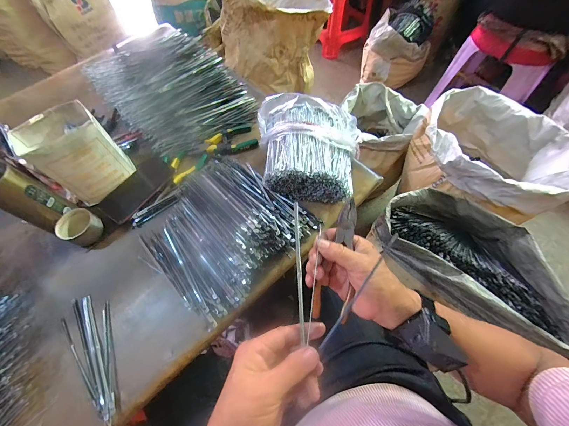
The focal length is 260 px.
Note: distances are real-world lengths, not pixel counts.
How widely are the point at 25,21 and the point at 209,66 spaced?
165.0 cm

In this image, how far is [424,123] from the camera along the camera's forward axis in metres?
0.725

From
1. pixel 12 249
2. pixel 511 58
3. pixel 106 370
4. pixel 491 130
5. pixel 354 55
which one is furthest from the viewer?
pixel 354 55

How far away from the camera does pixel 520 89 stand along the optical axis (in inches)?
49.19

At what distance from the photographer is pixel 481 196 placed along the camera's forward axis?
0.640m

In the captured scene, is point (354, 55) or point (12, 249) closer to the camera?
point (12, 249)

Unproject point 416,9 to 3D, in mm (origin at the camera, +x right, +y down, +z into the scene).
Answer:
(674, -1041, 1316)

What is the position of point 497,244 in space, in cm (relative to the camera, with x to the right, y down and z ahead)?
(51.9, 7.6, 62.7)

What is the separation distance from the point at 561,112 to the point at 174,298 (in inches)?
70.94

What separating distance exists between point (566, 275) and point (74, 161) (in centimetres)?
198.6

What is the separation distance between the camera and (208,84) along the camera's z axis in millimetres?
609

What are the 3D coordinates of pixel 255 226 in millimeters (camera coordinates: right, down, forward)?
(-48, 22, 417)

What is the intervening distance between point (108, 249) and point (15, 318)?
0.543ft

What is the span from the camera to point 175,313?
430 millimetres

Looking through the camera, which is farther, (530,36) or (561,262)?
(561,262)

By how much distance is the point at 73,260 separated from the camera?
0.484 meters

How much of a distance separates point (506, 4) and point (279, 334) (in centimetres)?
153.9

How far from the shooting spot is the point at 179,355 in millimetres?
404

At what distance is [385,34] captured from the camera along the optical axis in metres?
1.324

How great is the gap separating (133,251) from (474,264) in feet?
2.300

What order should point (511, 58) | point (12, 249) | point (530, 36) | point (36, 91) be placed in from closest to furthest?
point (12, 249) < point (36, 91) < point (530, 36) < point (511, 58)

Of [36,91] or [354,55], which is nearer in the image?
[36,91]

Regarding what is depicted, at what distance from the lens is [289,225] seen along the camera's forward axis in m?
0.449
